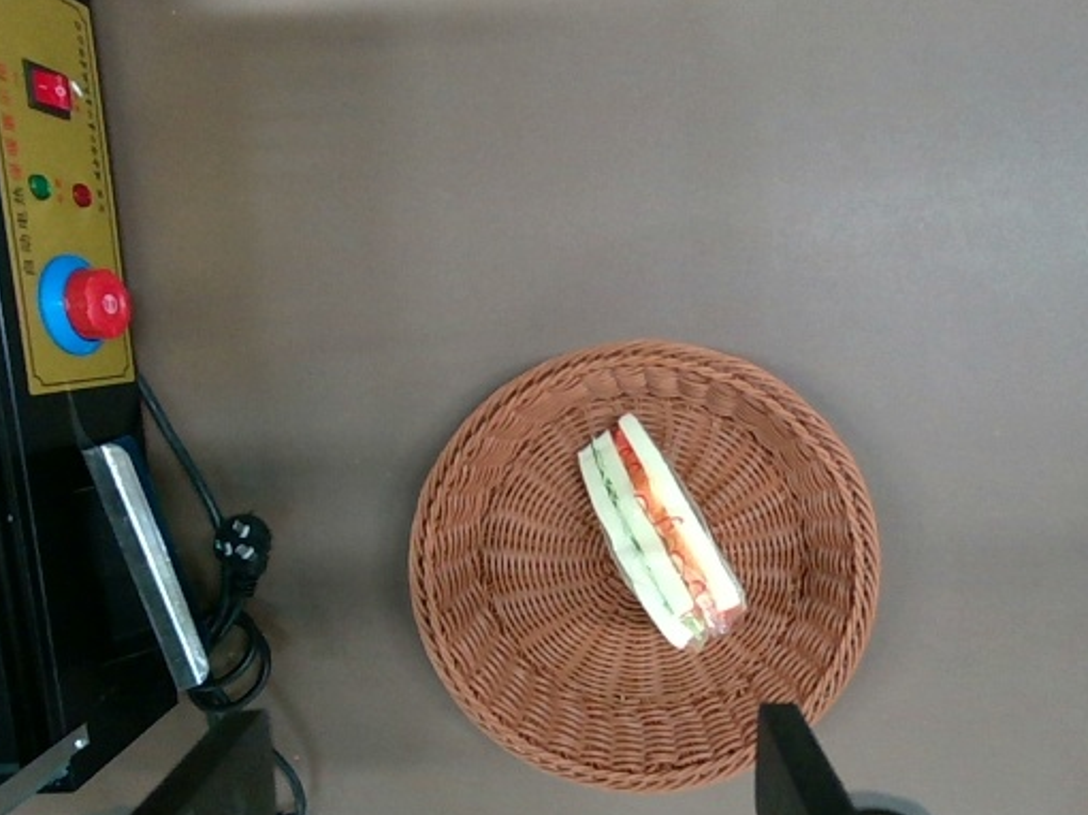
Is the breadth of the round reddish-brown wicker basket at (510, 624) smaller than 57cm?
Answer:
yep
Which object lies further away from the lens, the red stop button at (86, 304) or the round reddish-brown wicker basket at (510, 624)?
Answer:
the round reddish-brown wicker basket
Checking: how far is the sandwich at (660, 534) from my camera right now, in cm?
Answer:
47cm
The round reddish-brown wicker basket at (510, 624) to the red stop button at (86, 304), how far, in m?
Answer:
0.32m
